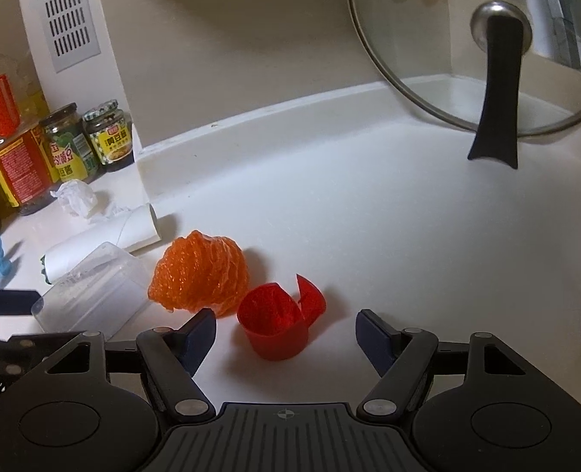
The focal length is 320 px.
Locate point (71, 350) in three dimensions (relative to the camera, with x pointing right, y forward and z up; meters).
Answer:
(-0.062, 0.071, -0.032)

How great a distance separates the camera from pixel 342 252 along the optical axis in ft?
0.725

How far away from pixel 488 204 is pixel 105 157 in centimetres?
48.9

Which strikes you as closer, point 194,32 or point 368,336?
point 368,336

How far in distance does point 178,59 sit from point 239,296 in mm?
236

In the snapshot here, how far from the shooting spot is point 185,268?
16.5cm

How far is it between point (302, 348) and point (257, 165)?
0.765ft

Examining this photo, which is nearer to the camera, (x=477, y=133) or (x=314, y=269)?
(x=314, y=269)

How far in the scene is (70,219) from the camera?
334 mm

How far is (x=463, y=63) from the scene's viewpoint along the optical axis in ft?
1.297

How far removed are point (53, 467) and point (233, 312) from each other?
157 mm

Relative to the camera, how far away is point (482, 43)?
227 mm

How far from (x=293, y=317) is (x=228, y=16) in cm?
28.8

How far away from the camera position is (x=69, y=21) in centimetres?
32.4

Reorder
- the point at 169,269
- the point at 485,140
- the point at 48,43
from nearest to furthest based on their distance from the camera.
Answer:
the point at 169,269 < the point at 485,140 < the point at 48,43

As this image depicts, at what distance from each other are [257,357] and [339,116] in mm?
301

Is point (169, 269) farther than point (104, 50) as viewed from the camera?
No

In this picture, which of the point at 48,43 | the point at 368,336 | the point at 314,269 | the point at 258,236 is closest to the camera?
the point at 368,336

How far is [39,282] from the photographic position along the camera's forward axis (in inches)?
9.54

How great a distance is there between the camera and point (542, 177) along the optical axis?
0.262 m

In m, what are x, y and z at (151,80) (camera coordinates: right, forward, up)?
(-0.134, 0.263, 0.151)

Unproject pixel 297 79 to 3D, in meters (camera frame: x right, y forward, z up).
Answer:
(0.008, 0.331, 0.176)

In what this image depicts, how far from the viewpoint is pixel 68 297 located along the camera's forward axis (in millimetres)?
173
